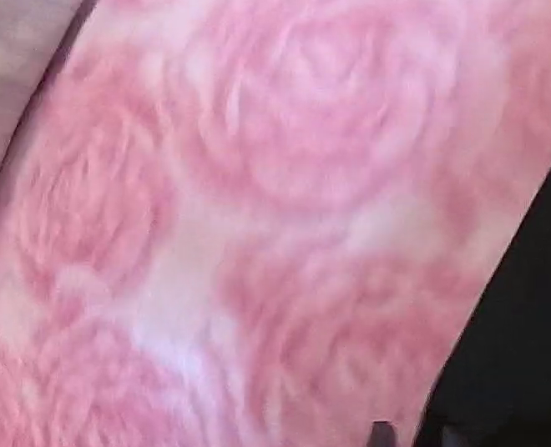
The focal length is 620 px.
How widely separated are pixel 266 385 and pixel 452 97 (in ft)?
0.429

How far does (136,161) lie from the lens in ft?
0.994

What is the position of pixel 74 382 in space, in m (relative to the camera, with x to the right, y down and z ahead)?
(-0.104, 0.075, 0.298)

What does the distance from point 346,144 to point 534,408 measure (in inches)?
4.86

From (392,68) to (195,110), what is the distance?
9.6cm

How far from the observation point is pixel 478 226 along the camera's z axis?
0.683ft

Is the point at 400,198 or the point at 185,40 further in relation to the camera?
the point at 185,40

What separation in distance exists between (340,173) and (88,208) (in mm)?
141

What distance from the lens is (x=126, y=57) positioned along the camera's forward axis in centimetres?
32.2

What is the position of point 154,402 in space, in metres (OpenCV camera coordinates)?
(-0.056, 0.077, 0.267)

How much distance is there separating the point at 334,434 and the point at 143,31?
0.227 m

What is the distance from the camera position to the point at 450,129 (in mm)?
224

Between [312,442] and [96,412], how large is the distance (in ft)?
0.402

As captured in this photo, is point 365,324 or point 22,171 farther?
point 22,171

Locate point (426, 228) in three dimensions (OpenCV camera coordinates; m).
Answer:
(0.053, 0.001, 0.219)

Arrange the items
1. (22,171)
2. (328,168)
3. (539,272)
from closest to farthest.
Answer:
(539,272) → (328,168) → (22,171)

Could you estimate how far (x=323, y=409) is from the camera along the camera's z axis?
220 mm

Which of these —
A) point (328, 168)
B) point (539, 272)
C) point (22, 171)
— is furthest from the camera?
point (22, 171)

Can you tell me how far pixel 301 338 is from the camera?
23.4 centimetres

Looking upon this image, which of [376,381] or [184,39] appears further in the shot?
[184,39]

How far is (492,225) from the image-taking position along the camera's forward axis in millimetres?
205

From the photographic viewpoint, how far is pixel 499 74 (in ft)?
0.720

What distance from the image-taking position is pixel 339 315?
228 millimetres
